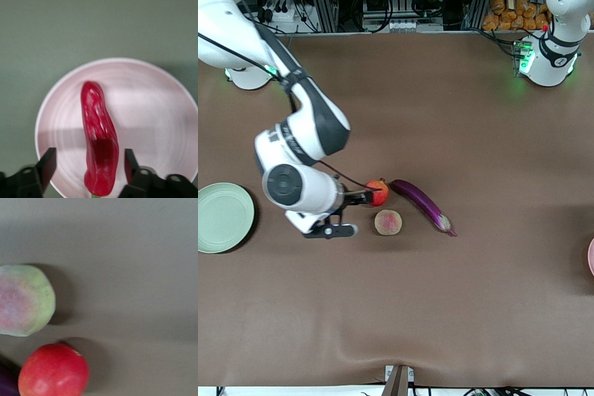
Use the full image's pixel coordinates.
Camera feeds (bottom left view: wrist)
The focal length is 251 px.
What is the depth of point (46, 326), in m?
0.300
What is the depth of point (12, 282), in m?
0.229
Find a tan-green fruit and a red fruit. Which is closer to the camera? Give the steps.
Tan-green fruit: pixel (15, 300), depth ≈ 22.7 cm
Red fruit: pixel (54, 378), depth ≈ 25.0 cm
Compare the depths: 22.7 < 25.0
Answer: tan-green fruit
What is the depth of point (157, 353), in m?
0.289
